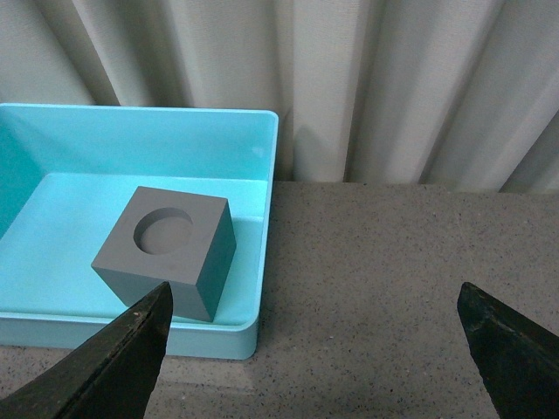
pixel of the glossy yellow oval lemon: Not in frame.
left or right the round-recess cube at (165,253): left
